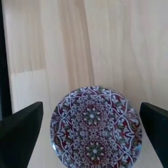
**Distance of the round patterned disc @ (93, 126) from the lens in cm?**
9.8

